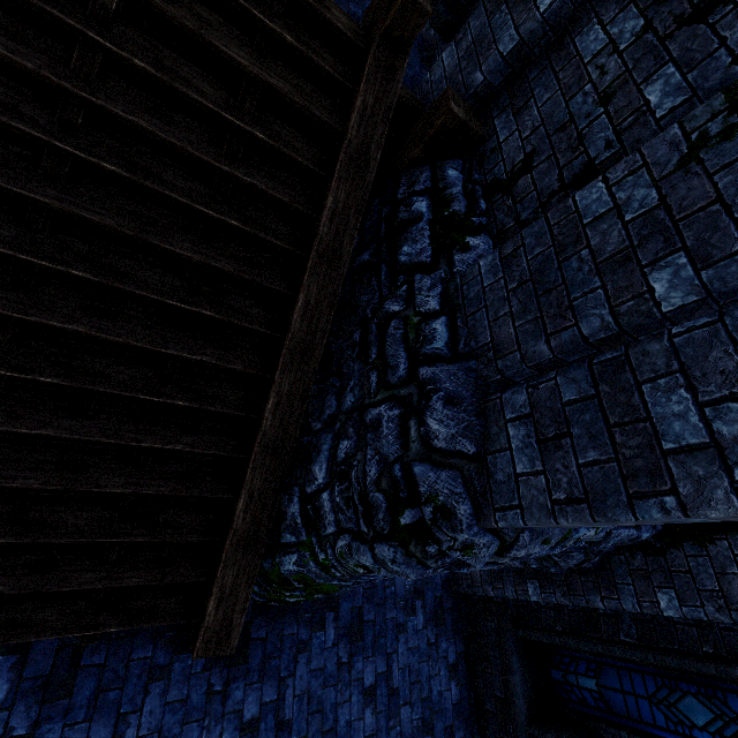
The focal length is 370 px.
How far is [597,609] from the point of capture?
444cm

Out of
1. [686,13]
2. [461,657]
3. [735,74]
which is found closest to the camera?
[735,74]

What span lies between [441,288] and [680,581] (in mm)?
3828

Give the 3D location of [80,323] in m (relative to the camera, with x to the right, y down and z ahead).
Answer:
(-2.05, -0.32, 2.62)

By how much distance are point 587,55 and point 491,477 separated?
10.7 ft

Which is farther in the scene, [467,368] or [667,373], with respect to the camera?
[467,368]

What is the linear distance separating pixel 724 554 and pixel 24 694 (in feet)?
20.4

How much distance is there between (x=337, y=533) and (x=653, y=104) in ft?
12.2

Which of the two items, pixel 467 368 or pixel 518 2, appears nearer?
pixel 467 368

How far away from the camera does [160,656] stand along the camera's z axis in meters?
3.52

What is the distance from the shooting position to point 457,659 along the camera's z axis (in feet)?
17.8

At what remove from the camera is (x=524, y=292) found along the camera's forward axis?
8.01 ft

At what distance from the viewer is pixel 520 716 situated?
4723 millimetres

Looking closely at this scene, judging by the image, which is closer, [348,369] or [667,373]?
[667,373]

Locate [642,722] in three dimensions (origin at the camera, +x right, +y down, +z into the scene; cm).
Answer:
(308, 397, 415)

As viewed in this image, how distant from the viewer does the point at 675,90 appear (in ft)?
7.38

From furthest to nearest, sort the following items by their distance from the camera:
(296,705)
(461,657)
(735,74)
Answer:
(461,657)
(296,705)
(735,74)

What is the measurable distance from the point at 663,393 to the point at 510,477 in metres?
0.90

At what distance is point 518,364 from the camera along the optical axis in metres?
2.37

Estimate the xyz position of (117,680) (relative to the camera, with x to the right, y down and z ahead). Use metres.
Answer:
(-2.25, 2.78, 3.29)

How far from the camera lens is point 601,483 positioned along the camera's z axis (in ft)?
5.92

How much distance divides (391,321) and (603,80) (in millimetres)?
2316

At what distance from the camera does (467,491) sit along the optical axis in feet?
7.75
